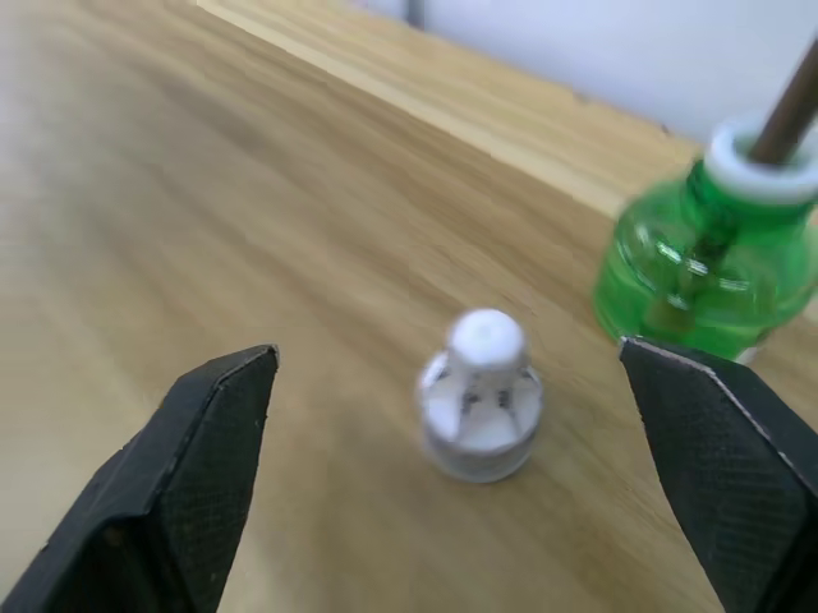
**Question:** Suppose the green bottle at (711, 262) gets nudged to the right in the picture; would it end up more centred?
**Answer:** no

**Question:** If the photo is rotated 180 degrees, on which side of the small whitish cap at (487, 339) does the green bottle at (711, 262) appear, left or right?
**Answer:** left

